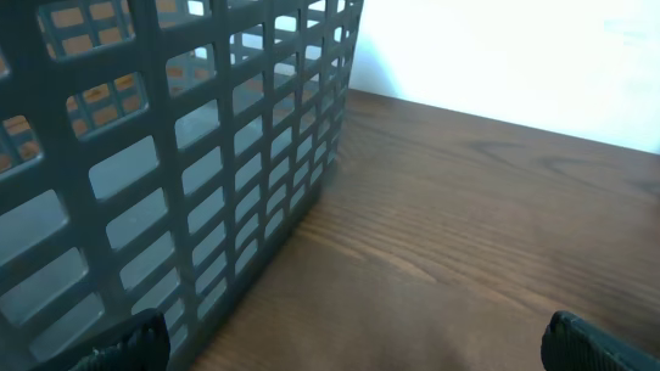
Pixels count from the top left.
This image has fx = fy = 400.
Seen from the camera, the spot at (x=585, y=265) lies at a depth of 338 mm.
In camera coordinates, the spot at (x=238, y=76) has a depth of 178 mm.
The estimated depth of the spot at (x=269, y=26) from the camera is 191 mm.
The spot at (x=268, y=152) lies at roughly 235 mm from the camera.
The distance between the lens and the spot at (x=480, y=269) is 330 mm.
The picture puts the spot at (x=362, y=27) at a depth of 599 mm.
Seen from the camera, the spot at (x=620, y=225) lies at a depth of 385 mm.
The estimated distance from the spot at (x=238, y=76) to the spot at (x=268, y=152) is 64 mm.
